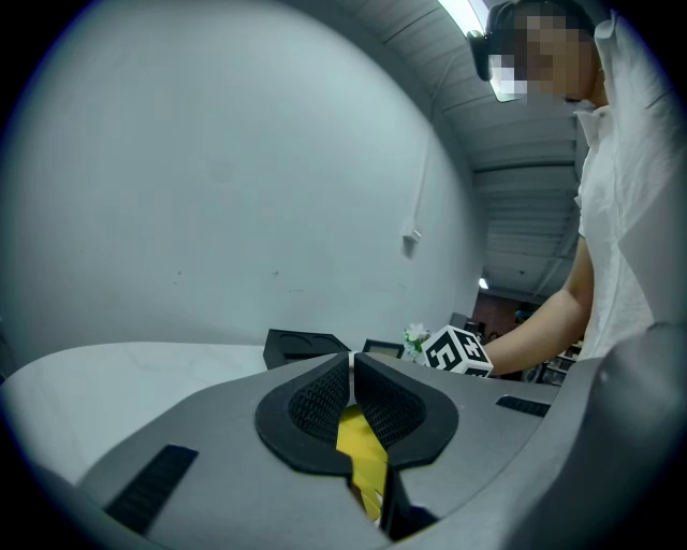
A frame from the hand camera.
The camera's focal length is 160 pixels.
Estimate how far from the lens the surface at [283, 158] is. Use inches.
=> 15.5 in.
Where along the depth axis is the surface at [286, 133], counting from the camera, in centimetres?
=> 37.8 cm.
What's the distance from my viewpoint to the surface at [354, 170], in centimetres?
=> 53.2 cm.
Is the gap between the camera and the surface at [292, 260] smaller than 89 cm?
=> Yes.
